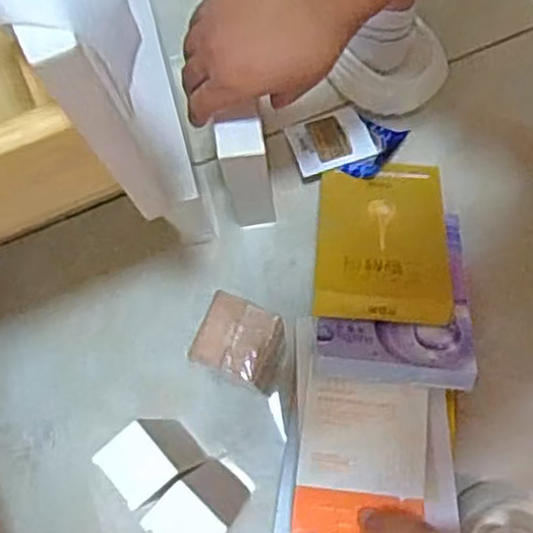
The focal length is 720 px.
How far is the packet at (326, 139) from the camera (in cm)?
66.5
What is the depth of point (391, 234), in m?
0.592
